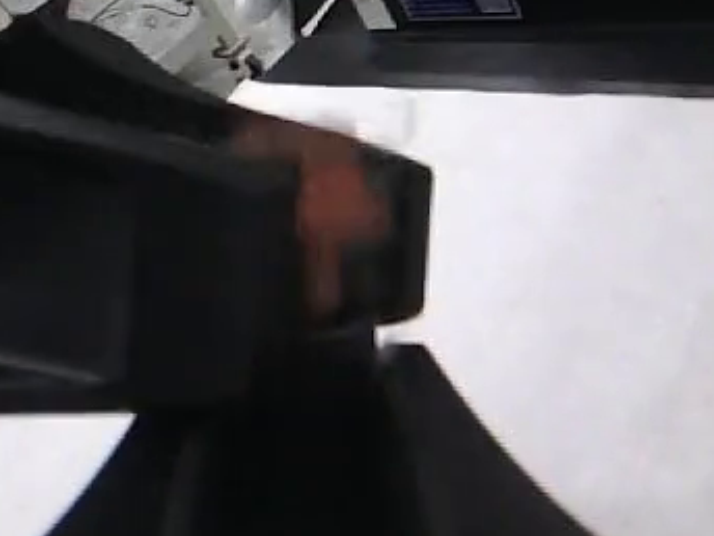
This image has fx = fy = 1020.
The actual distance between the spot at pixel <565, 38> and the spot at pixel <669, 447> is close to thirty-four centimetres.
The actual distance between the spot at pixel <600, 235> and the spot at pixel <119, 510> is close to forty-three centimetres.
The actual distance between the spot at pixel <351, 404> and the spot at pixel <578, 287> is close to thirty-nine centimetres.
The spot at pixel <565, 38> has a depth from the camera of sixty-seven centimetres.
